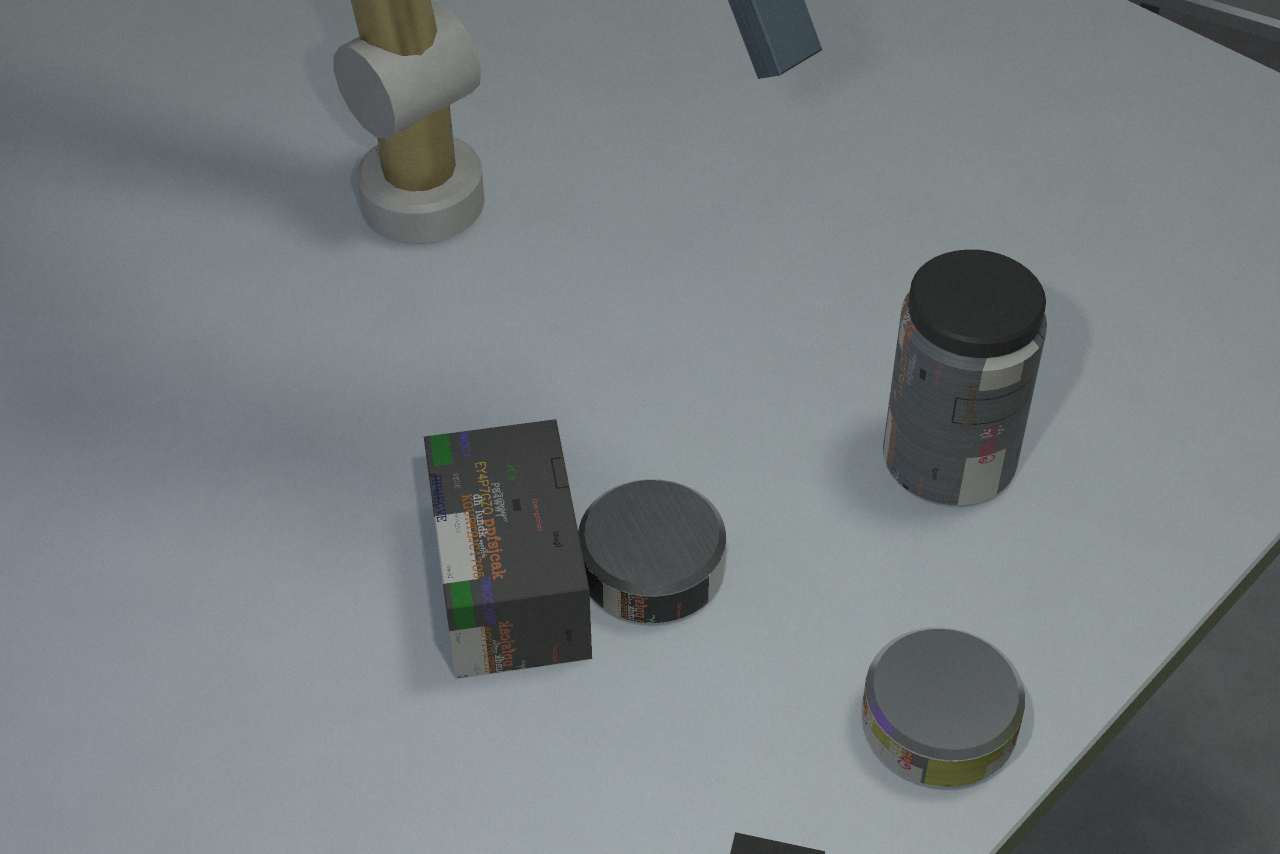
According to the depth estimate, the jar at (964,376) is 1.1 meters from the camera.
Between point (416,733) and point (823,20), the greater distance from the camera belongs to point (823,20).
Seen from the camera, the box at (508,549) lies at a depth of 1.0 meters.
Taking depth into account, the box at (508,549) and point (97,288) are 0.4 meters apart.
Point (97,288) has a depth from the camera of 1.3 meters.
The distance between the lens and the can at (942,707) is 1.0 meters.
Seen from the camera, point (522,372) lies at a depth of 1.2 meters.
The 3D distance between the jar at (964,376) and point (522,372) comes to 0.3 meters.
